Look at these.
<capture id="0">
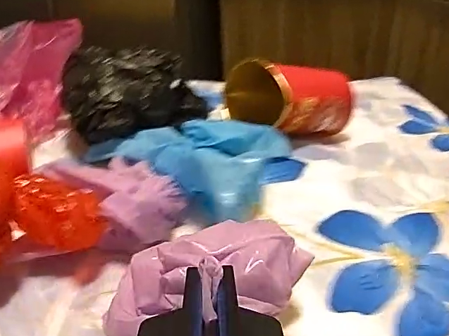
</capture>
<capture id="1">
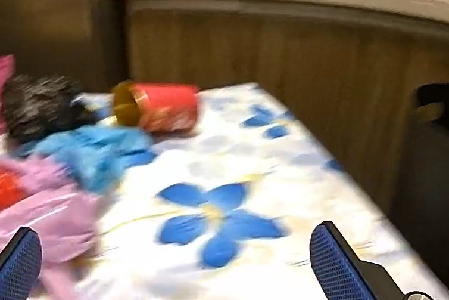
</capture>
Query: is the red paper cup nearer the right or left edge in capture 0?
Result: Right.
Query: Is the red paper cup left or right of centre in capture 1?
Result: Left.
